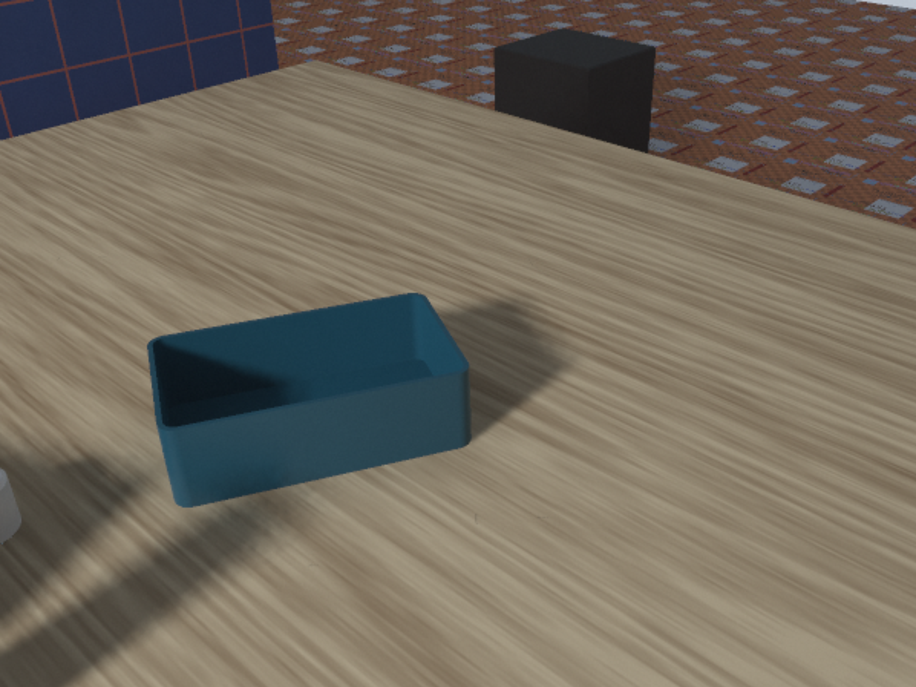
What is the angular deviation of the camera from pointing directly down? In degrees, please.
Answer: Roughly 59°.
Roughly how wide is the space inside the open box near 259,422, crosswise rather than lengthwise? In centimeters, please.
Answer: Roughly 6.9 cm.
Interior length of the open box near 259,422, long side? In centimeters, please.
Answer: Roughly 11.6 cm.
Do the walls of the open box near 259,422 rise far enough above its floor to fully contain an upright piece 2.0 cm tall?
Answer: Yes.
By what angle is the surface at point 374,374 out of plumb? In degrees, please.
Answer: Roughly 88°.
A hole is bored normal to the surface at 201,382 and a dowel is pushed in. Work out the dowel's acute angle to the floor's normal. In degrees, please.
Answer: Roughly 90°.
